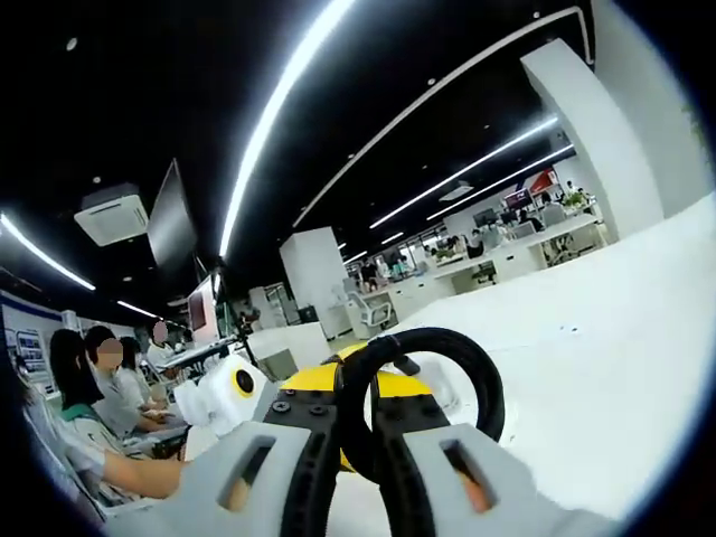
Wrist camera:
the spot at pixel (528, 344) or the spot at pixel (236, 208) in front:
The spot at pixel (528, 344)
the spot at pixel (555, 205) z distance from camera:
9 feet
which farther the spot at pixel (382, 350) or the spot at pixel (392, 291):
The spot at pixel (392, 291)
